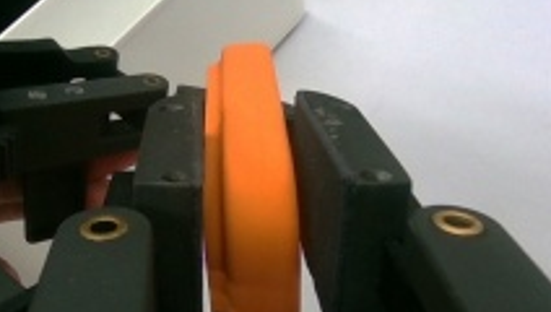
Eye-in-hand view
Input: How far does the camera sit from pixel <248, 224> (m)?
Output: Around 0.084 m.
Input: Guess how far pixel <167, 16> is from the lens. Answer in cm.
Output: Around 30.3 cm.
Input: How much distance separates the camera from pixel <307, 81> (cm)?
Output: Around 36.6 cm.
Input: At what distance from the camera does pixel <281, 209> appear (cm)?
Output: Around 8.4 cm.
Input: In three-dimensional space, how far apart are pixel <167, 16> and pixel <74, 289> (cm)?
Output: Around 26.3 cm.
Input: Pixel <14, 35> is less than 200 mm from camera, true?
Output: No.
